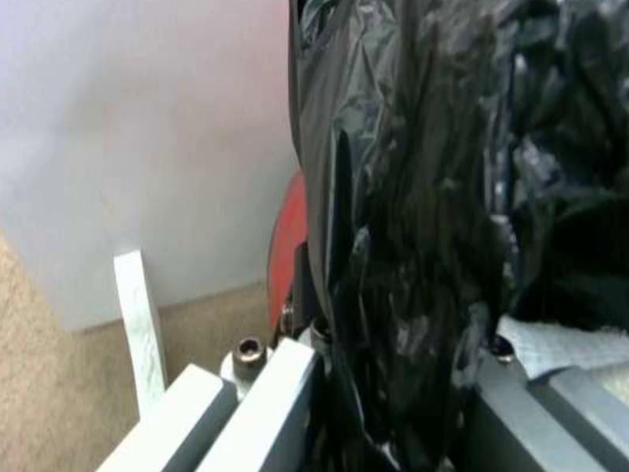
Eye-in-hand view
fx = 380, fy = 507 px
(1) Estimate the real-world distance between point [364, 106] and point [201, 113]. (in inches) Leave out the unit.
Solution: 9.0
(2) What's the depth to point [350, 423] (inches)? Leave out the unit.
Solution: 3.2
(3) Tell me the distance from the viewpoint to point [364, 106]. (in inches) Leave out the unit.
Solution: 3.0
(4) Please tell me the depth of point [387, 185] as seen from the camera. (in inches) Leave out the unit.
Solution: 2.8
